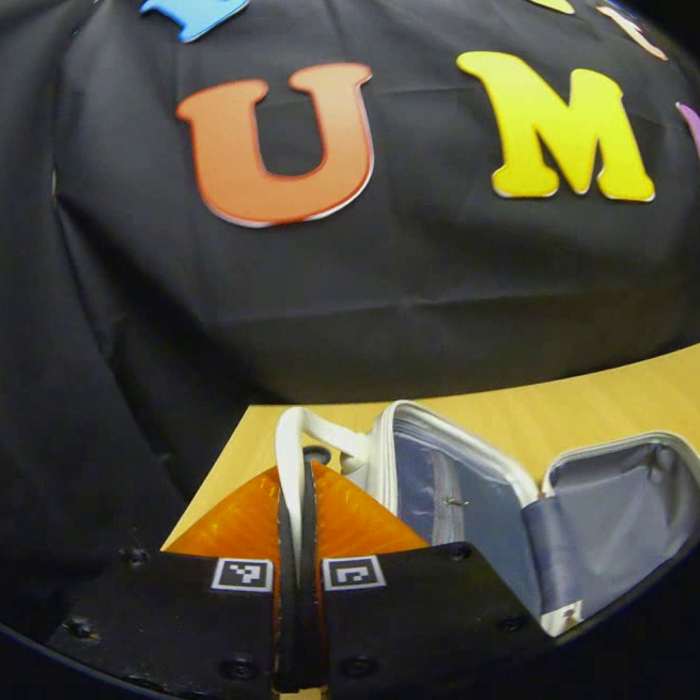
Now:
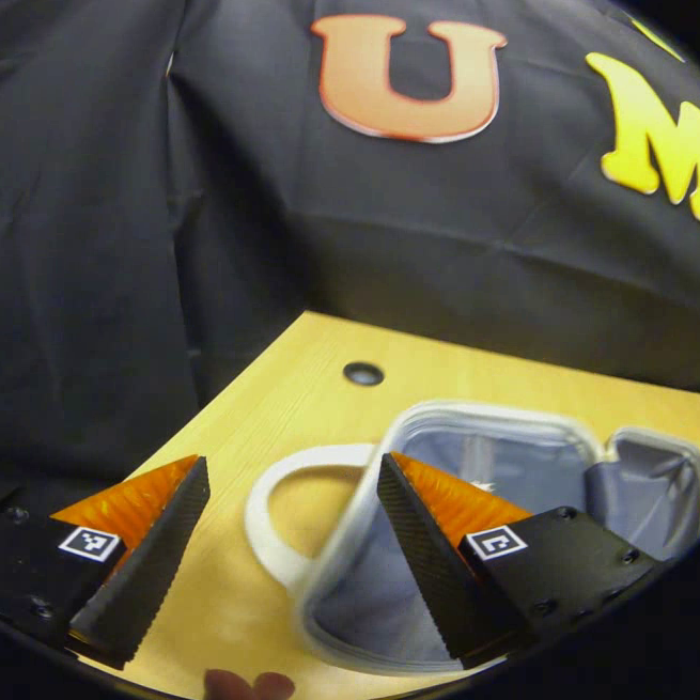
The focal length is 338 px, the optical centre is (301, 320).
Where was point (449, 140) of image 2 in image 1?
[333, 212]
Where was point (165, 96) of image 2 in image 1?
[58, 221]
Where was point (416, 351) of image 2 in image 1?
[359, 417]
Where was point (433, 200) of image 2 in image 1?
[333, 277]
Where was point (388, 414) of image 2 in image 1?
hidden
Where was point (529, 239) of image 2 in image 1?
[437, 288]
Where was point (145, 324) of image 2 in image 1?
[110, 444]
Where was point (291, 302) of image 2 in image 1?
[233, 396]
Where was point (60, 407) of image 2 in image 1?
[64, 529]
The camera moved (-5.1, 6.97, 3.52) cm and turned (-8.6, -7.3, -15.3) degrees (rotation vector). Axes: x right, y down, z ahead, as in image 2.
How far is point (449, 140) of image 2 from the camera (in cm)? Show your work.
Same point in image 1: (333, 212)
Lens distortion: too large to triangulate
Depth by eye: about 36.3 cm
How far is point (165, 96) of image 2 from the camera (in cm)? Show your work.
Same point in image 1: (58, 221)
Lens distortion: too large to triangulate
Depth by eye: about 39.4 cm
